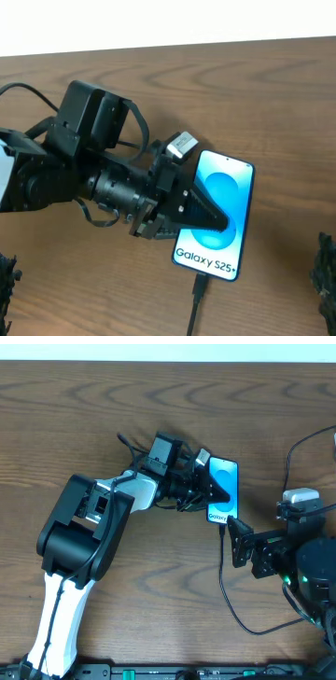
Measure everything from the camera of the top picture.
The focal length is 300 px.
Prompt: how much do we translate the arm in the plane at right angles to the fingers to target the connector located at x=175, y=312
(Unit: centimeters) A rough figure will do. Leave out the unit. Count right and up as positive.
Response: [+2, -21]

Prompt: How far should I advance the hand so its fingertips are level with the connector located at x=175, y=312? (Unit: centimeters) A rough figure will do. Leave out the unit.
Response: 16

